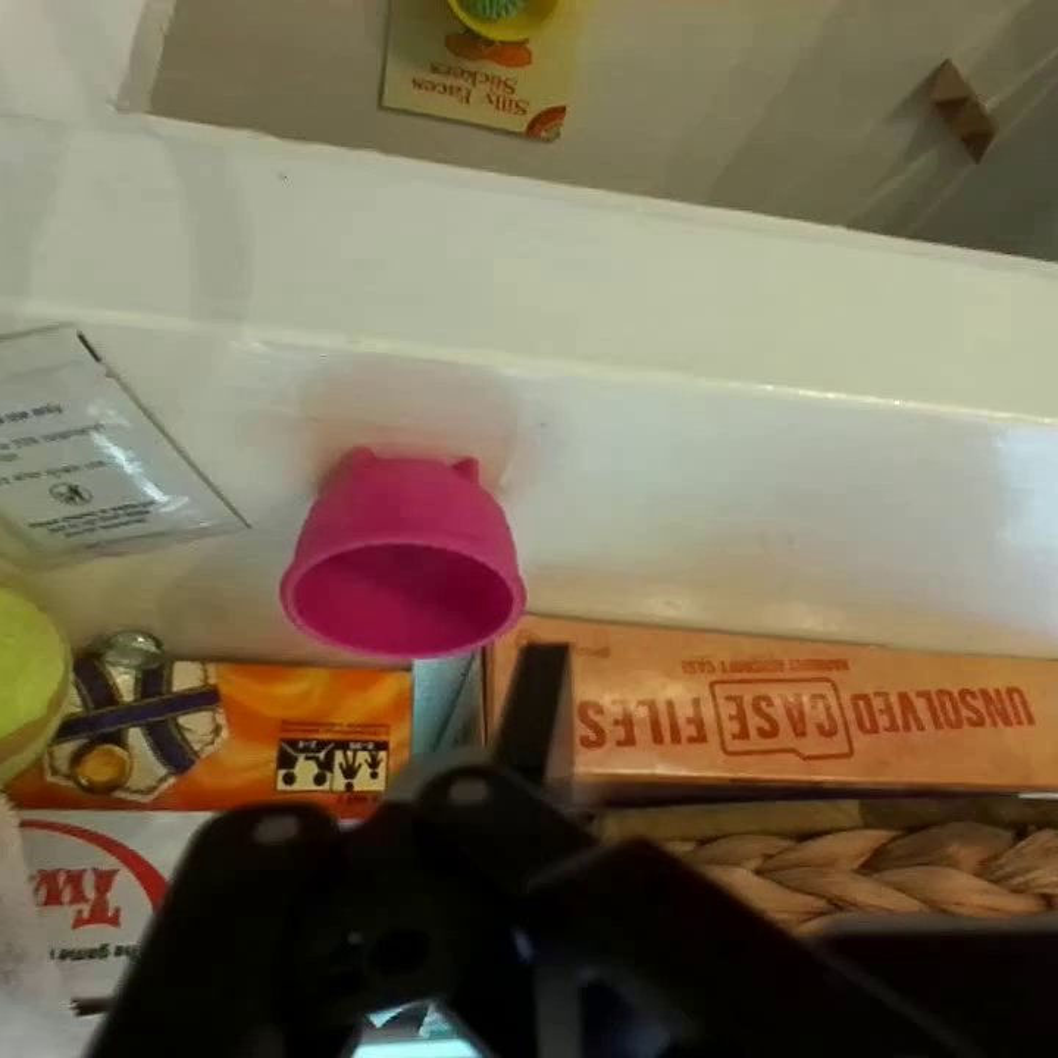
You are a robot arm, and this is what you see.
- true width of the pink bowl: 5.1 cm
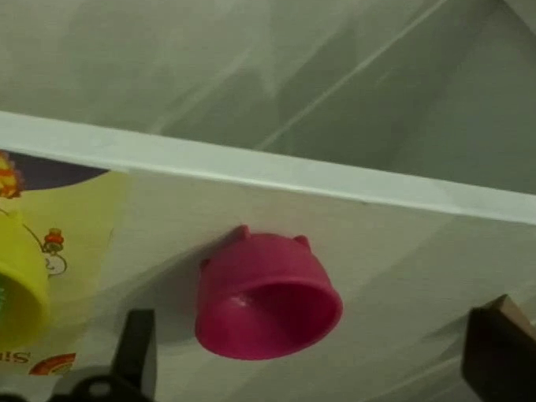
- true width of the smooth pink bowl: 5.6 cm
